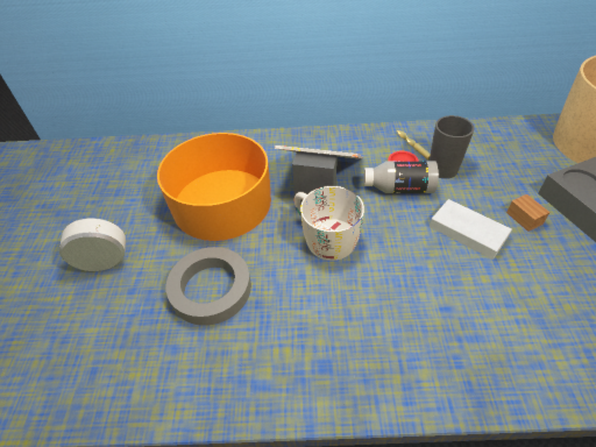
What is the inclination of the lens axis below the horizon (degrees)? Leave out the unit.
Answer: 48
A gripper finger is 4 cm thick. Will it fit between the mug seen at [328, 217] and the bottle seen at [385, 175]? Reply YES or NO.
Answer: YES
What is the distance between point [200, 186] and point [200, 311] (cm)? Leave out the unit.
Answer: 27
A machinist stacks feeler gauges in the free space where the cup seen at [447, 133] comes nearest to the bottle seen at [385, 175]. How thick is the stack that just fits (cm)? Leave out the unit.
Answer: 1
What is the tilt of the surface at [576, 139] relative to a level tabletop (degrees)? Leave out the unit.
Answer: 86
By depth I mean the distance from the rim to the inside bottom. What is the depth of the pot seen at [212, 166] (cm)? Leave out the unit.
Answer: 8
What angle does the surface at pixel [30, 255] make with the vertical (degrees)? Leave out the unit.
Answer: 90
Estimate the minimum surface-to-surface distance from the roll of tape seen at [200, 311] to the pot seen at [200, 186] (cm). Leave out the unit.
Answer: 3
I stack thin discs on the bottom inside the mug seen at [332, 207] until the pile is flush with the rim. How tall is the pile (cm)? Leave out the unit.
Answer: 7
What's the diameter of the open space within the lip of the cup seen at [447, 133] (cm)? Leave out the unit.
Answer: 5
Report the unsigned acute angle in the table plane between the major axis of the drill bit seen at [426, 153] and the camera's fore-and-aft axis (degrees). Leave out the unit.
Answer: 25
